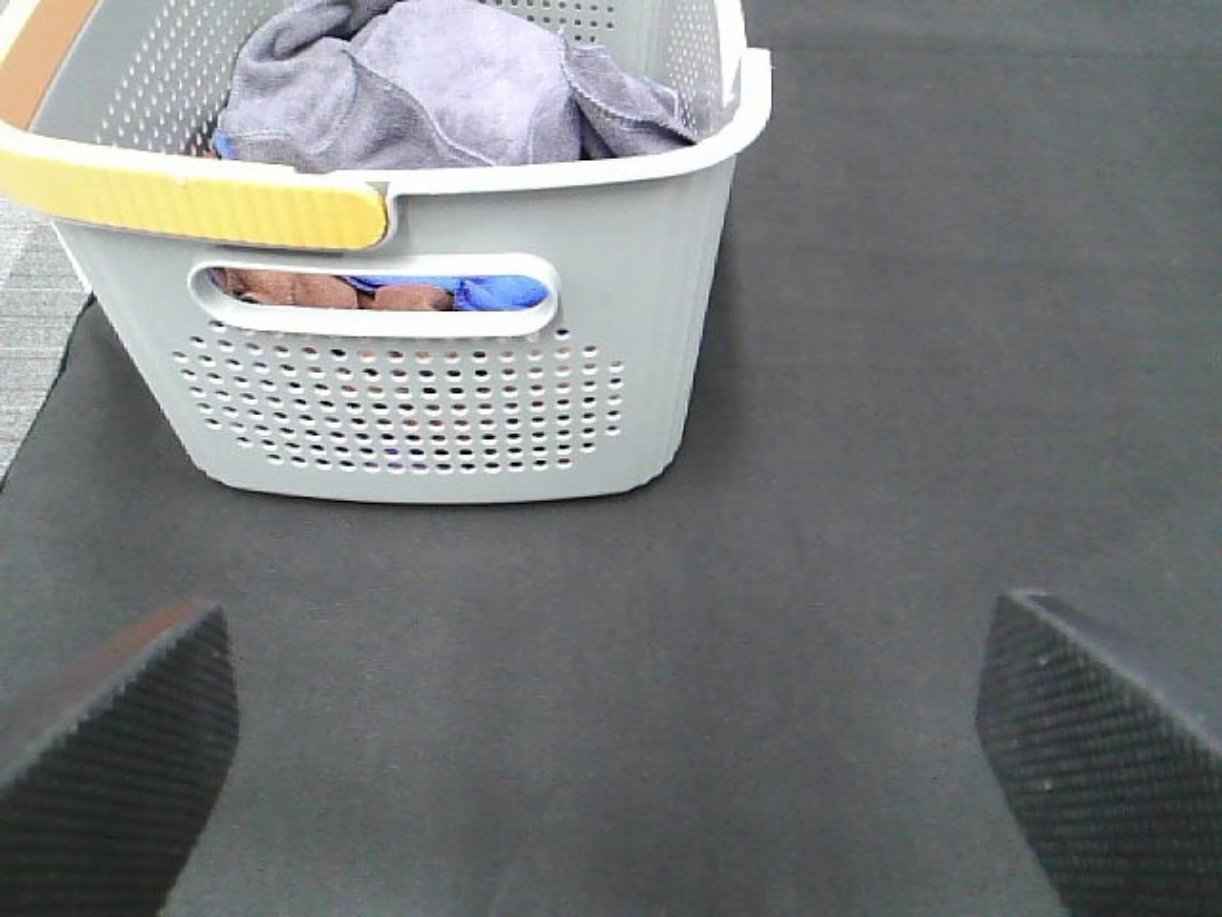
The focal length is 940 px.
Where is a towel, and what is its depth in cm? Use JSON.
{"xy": [442, 86], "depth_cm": 50.2}
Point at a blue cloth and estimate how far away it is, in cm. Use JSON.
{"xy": [501, 295], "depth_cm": 42.6}
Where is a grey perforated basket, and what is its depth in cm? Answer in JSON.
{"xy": [422, 383], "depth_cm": 35.3}
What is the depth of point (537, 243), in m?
0.301
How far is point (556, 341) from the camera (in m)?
0.340
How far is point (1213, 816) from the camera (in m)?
0.081
